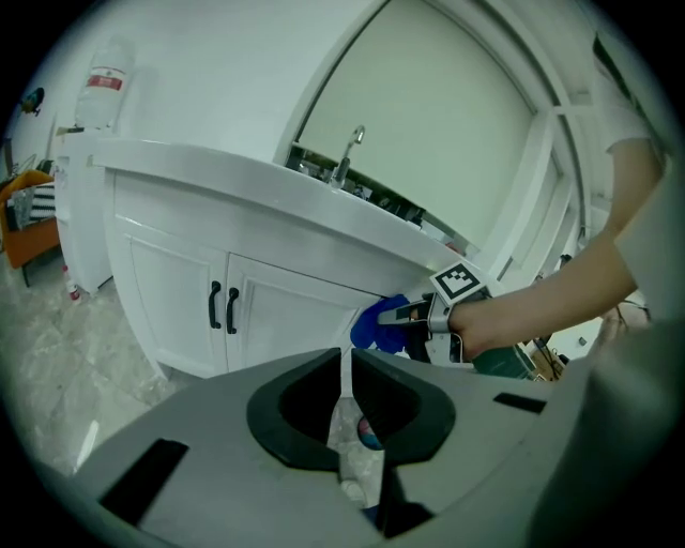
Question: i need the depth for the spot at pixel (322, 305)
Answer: About 29.9 centimeters

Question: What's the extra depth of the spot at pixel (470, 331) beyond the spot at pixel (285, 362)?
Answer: About 9.5 centimeters

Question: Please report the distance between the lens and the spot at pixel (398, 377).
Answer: About 6.6 centimeters

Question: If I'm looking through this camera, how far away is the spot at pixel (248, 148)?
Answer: About 48.1 centimeters

